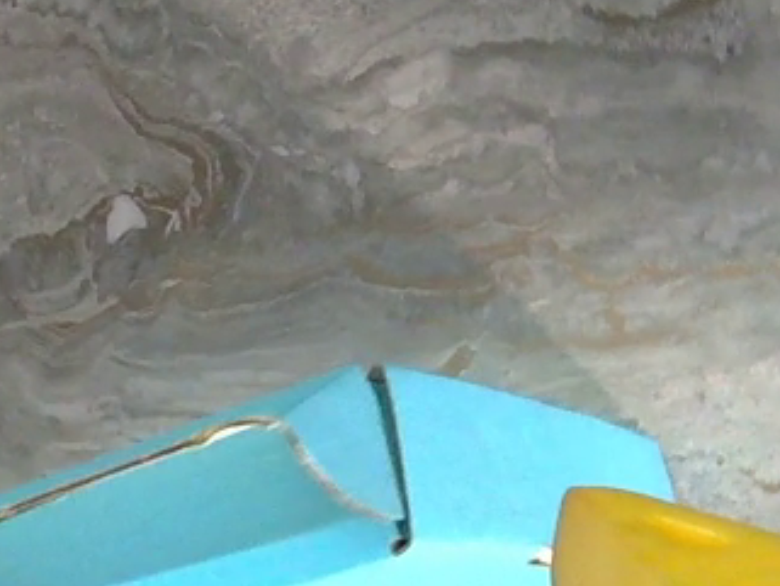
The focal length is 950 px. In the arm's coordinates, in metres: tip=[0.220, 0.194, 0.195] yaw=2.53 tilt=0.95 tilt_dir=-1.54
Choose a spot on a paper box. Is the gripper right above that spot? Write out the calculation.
Paper box: pixel (494, 460)
Going straight down, the gripper lands at: (750, 473)
Gap right in the picture: about -0.015 m
Gap up in the picture: about 0.006 m
Picture right, in the arm's axes = (cos(yaw), sin(yaw)) = (cos(2.53), sin(2.53)) = (-0.819, 0.574)
Picture up, in the arm's axes = (-sin(yaw), cos(yaw)) = (-0.574, -0.819)
Move = gap right * picture right + gap up * picture up = -0.015 * (-0.819, 0.574) + 0.006 * (-0.574, -0.819) = (0.009, -0.014) m
New position = tip + move = (0.220, 0.194) + (0.009, -0.014) = (0.229, 0.180) m
Distance to move = sqrt(0.009^2 + (-0.014)^2) = 0.017 m
Lined up (within 0.02 m)? 0.017 < 0.02, so yes
